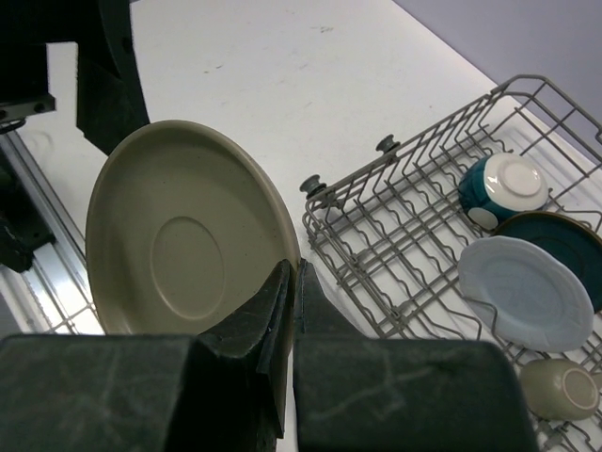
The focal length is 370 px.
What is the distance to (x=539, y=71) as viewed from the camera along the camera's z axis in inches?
23.55

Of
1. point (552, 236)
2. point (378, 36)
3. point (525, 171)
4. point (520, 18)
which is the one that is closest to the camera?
point (552, 236)

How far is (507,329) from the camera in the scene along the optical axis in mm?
447

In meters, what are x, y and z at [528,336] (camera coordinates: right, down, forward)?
(0.258, 0.131, 0.429)

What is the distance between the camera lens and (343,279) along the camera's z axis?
47.9 cm

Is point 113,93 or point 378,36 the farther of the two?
point 378,36

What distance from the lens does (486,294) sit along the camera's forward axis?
45.3 cm

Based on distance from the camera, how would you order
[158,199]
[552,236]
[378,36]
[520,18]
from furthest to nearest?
[378,36] > [520,18] > [552,236] > [158,199]

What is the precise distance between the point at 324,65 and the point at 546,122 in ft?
1.289

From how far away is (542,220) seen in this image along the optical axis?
0.426 meters

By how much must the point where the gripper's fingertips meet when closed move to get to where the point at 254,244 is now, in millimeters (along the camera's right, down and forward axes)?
(-19, -10, 17)

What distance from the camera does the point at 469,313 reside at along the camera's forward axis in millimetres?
478

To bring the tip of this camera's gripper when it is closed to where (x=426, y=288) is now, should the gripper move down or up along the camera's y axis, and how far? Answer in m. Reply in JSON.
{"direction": "down", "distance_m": 0.065}

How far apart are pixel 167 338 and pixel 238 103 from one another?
0.603m

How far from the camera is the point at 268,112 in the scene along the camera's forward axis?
589 mm

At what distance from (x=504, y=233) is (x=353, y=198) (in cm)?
20.2

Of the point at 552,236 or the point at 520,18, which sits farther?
the point at 520,18

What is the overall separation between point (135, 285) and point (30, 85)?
130 millimetres

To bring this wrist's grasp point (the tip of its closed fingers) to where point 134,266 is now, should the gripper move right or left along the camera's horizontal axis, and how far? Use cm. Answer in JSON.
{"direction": "left", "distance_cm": 9.5}

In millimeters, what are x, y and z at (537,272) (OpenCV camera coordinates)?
(242, 51, 387)

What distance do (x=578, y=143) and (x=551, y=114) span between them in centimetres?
9.2

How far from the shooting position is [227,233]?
0.177m

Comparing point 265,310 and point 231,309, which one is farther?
point 231,309

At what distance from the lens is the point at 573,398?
1.261 ft

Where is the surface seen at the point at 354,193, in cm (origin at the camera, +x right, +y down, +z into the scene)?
(6.3, -4.2, 50.7)

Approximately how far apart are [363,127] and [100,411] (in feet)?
1.965

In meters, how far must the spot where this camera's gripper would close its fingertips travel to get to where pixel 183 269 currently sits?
0.077
